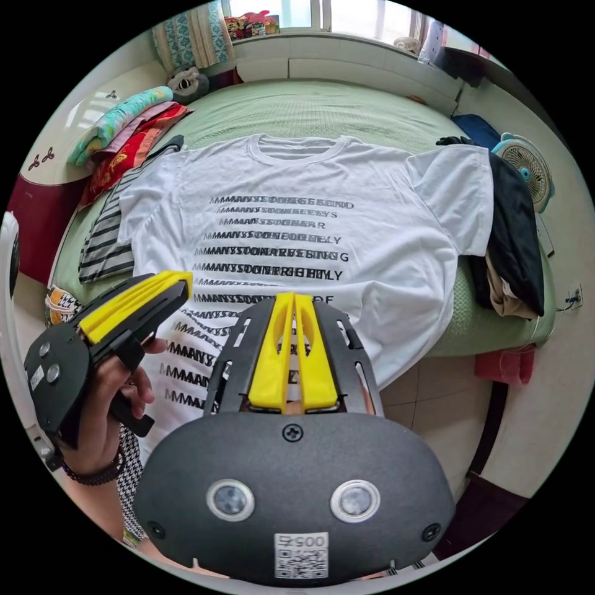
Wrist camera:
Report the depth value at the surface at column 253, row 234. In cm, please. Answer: approximately 22.3 cm
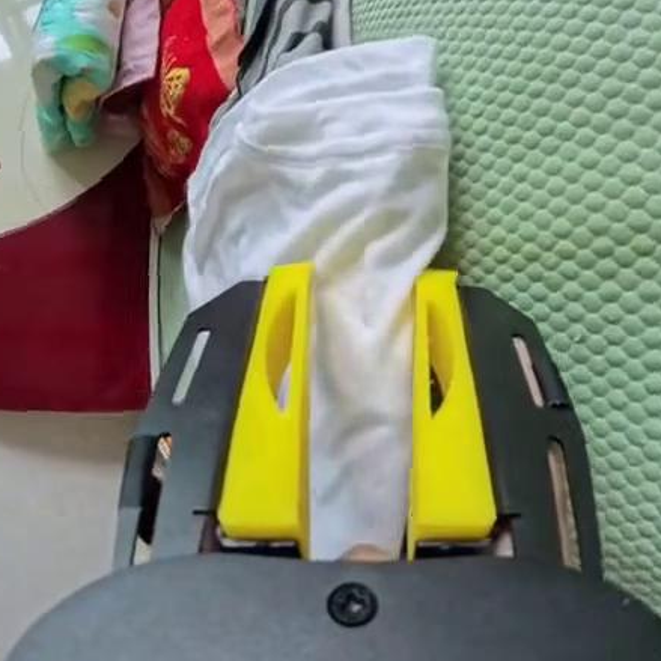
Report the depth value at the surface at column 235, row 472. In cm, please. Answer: approximately 7.1 cm
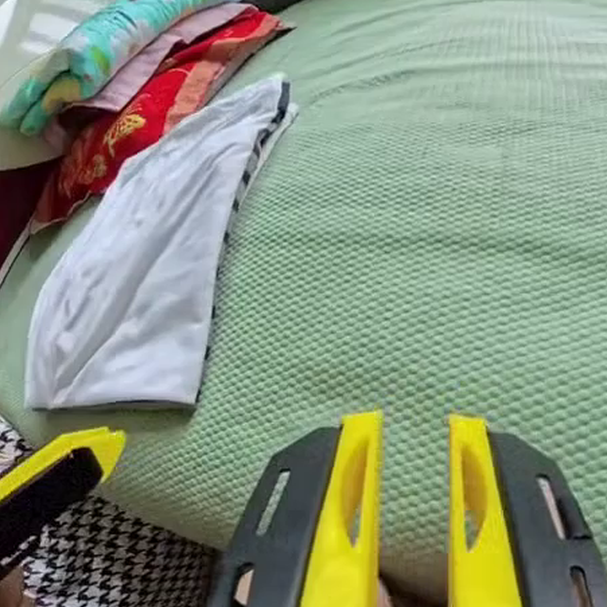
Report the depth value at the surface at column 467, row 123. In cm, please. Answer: approximately 30.7 cm
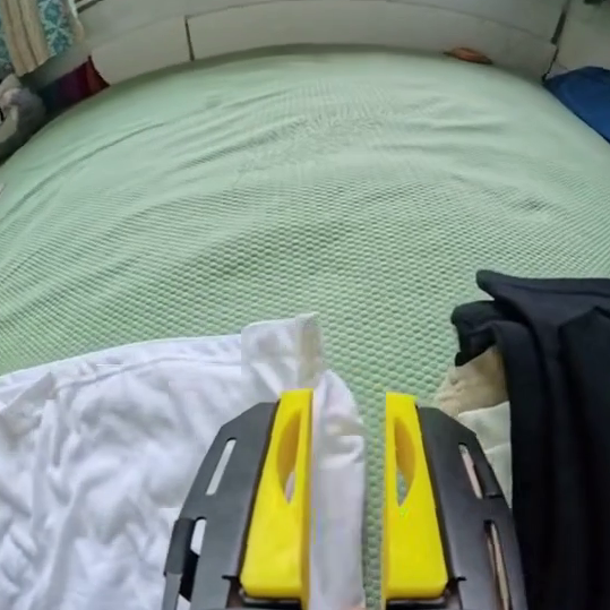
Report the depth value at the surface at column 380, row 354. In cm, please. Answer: approximately 21.4 cm
